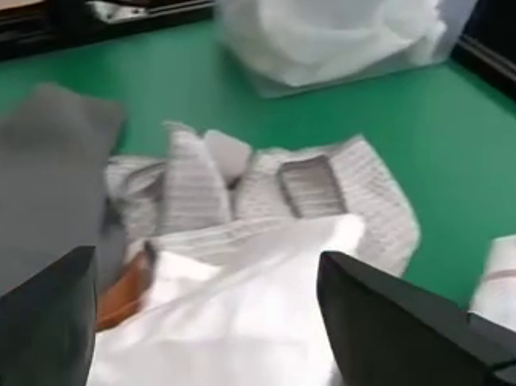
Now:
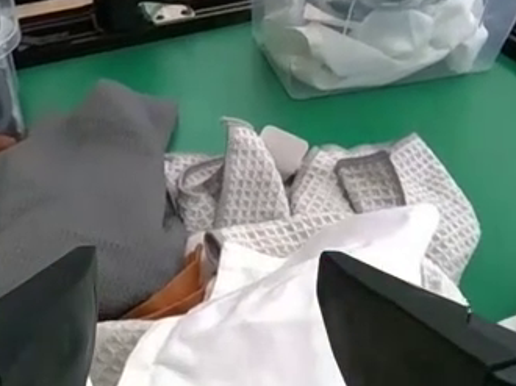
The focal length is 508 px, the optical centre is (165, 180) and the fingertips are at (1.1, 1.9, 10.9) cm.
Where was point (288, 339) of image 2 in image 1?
[206, 358]
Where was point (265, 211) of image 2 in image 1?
[205, 217]
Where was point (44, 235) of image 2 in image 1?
out of view
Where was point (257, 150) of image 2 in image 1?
[198, 155]
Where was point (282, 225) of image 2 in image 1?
[222, 232]
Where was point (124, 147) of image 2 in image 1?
[62, 153]
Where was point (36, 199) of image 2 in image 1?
out of view
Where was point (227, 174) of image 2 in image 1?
[168, 179]
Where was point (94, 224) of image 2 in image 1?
[28, 234]
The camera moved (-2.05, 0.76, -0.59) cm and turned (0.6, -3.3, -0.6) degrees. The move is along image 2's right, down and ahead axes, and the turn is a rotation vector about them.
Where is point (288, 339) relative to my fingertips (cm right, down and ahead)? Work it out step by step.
In image 1: (206, 358)
Lens distortion: small
Corrected for the turn = (206, 358) rotated by (-0.6, 3.3, 0.6) degrees = (234, 366)
Disparity in x = 234 - 288 = -54 px
Pixels from centre = 234 - 165 = 69 px
Depth = (focal length * move right - pixels from centre * move ahead) / disparity = (508 * (-2.05) - 69 * (-0.59)) / (-54) = (-1041.4 - (-40.71)) / (-54) = -1000.69 / (-54) = 18.5 cm
Right of the camera = (x - centre x) * depth / focal length = (288 - 165) * 18.5 / 508 = 4.5 cm
Down from the camera = (y - centre y) * depth / focal length = (339 - 180) * 18.5 / 508 = 5.8 cm
Offset = (right, down, depth) - fingertips = (4.5, 5.8, 18.5) - (1.1, 1.9, 10.9) = (3.4, 3.9, 7.6) cm
Between the fingers? no
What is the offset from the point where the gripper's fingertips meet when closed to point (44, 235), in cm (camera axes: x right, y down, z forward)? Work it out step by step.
In image 1: out of view, so can't triangulate
Estimated depth ~ 28.6 cm
Right of the camera = (x - centre x) * depth / focal length = (44 - 165) * 28.6 / 508 = -6.8 cm
Down from the camera = (y - centre y) * depth / focal length = (235 - 180) * 28.6 / 508 = 3.1 cm
Offset = (right, down, depth) - fingertips = (-6.8, 3.1, 28.6) - (1.1, 1.9, 10.9) = (-7.9, 1.2, 17.7) cm
Between the fingers? no
